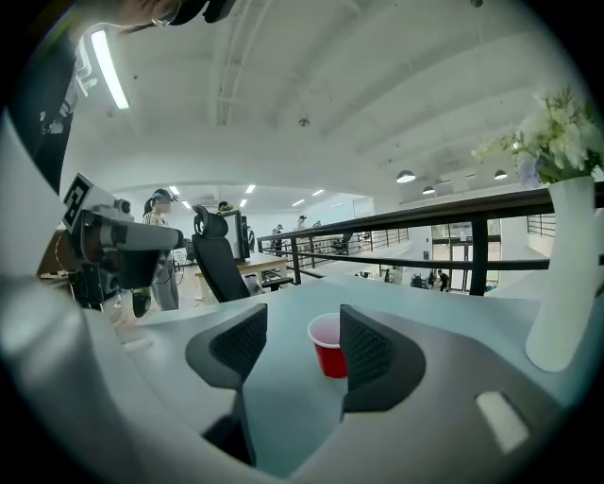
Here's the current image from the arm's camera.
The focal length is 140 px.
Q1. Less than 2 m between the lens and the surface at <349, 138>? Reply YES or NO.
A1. NO

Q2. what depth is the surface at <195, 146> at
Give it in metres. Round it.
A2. 2.1 m

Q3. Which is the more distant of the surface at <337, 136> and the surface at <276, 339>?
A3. the surface at <337, 136>

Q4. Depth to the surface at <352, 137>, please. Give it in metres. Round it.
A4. 3.4 m

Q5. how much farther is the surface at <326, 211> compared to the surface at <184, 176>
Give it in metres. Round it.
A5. 3.7 m

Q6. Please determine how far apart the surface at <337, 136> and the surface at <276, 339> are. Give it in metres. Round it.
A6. 4.5 m

